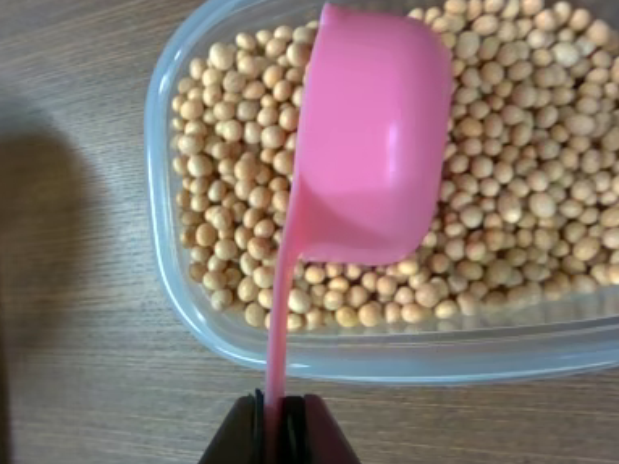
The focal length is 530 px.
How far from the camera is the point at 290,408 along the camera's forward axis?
0.283ft

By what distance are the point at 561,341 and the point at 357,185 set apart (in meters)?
0.062

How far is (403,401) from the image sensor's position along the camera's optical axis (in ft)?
0.678

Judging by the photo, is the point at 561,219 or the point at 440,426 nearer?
the point at 561,219

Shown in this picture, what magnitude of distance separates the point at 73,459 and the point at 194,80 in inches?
8.08

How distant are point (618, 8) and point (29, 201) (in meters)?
0.267

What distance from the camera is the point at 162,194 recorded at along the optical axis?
158mm

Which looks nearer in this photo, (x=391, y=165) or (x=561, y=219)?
(x=391, y=165)

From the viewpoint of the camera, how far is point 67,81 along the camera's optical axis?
26.3 centimetres

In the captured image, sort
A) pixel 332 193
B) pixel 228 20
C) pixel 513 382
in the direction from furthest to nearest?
pixel 513 382 → pixel 228 20 → pixel 332 193

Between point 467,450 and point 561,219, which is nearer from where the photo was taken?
point 561,219

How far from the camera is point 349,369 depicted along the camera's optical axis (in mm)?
143

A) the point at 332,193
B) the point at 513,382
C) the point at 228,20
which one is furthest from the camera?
the point at 513,382

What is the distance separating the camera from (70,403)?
10.12 inches

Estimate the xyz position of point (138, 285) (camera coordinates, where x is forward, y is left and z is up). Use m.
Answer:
(0.246, 0.082, -0.025)

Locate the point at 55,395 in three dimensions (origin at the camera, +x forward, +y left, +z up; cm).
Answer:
(26.0, 13.0, -8.3)

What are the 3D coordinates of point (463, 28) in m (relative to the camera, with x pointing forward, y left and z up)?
(0.163, -0.047, 0.063)

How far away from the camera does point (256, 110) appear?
158mm

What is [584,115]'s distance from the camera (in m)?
0.157

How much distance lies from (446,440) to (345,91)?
14.3cm

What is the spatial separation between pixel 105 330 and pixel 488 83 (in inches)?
7.93

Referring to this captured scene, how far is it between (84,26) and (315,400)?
0.809 feet

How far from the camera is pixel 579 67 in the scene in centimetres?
16.1
